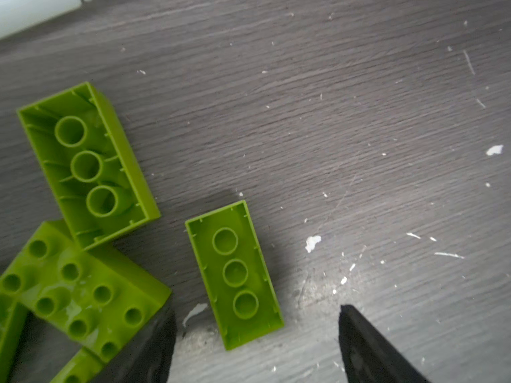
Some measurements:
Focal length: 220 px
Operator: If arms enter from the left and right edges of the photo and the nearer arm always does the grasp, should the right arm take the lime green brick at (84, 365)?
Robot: no
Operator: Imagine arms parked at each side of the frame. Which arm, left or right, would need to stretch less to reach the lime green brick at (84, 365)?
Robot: left
